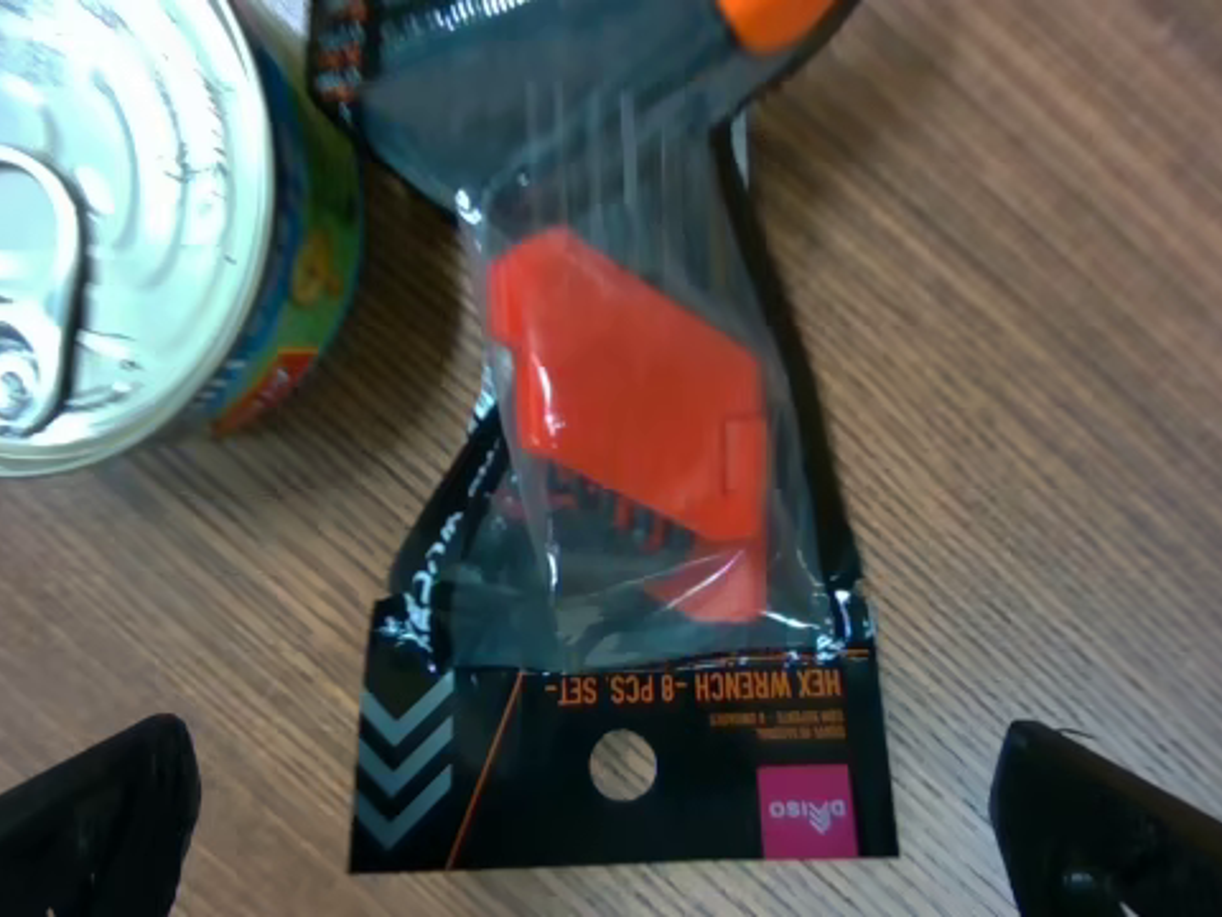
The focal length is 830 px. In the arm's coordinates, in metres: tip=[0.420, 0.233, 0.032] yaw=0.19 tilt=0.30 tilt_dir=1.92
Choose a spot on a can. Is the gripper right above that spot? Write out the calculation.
Can: pixel (75, 189)
Where the gripper would land: (603, 673)
Error right in the image ~ -0.064 m
Error up in the image ~ 0.065 m
Image right, in the arm's axes = (cos(yaw), sin(yaw)) = (cos(0.19), sin(0.19)) = (0.982, 0.189)
Image up, in the arm's axes = (-sin(yaw), cos(yaw)) = (-0.189, 0.982)
Move = error right * image right + error up * image up = -0.064 * (0.982, 0.189) + 0.065 * (-0.189, 0.982) = (-0.075, 0.052) m
Target = tip + move = (0.420, 0.233) + (-0.075, 0.052) = (0.345, 0.285) m
Distance to move = sqrt((-0.075)**2 + 0.052**2) = 0.091 m
Lined up (within 0.02 m)? 0.091 >= 0.02, so no
